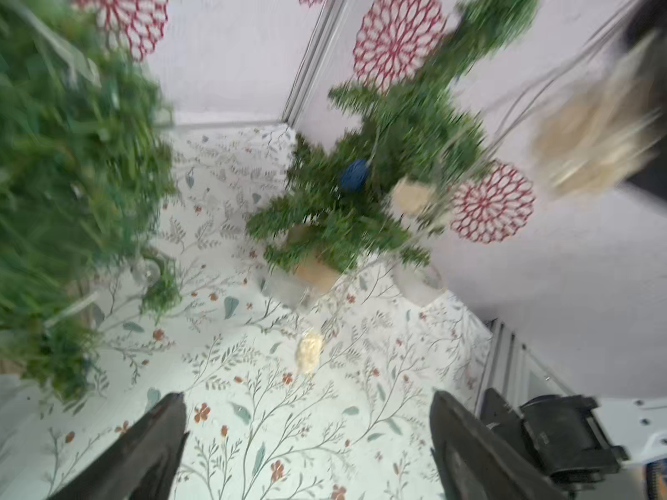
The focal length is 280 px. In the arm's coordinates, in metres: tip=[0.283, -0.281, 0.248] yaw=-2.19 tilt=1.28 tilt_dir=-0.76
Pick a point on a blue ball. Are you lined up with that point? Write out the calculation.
Blue ball: pixel (354, 176)
Where the gripper would land if lowered straight down: (200, 490)
Offset right in the picture ≈ 0.063 m
Offset up in the picture ≈ 0.229 m
Picture right, in the arm's axes = (cos(yaw), sin(yaw)) = (cos(-2.19), sin(-2.19)) = (-0.580, -0.814)
Picture up, in the arm's axes = (-sin(yaw), cos(yaw)) = (0.814, -0.580)
Move = offset right * picture right + offset up * picture up = 0.063 * (-0.580, -0.814) + 0.229 * (0.814, -0.580) = (0.150, -0.184) m
Goal = tip + move = (0.283, -0.281) + (0.150, -0.184) = (0.433, -0.465) m
Distance to move = sqrt(0.150^2 + (-0.184)^2) = 0.237 m
Lined up (within 0.02 m)? 0.237 >= 0.02, so no
